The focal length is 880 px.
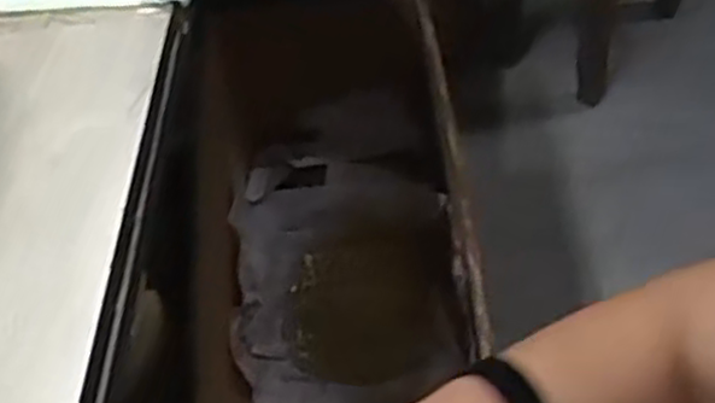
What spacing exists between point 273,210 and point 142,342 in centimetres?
40.6

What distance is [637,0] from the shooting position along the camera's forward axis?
1.757m

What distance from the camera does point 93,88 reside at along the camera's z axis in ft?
2.035

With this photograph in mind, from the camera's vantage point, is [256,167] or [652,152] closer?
[256,167]

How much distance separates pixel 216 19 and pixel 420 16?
302 mm

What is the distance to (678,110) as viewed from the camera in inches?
65.70

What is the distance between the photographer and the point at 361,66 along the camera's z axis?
4.418 feet

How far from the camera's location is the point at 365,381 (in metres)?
1.196

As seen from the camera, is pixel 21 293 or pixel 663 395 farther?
pixel 21 293

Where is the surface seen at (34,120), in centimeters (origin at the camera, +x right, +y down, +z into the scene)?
(-22.6, -5.7, 60.7)

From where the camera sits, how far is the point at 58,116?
23.82 inches

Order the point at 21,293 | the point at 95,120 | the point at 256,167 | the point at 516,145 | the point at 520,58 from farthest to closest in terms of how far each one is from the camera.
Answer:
the point at 520,58, the point at 516,145, the point at 256,167, the point at 95,120, the point at 21,293

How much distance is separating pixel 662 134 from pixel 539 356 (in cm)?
133.2

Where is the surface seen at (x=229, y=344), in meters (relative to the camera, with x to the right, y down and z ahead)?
(-0.157, 0.175, 1.070)

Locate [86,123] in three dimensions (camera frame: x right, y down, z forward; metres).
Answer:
(-0.187, -0.053, 0.598)

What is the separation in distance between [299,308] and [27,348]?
72.2 centimetres

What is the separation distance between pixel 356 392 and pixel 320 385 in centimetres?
4.9

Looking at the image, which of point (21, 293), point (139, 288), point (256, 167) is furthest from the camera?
point (256, 167)

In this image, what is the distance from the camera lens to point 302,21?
4.133ft

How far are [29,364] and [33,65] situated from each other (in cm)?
24.4

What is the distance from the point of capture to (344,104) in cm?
134.0

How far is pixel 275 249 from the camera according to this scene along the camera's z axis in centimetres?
126.7
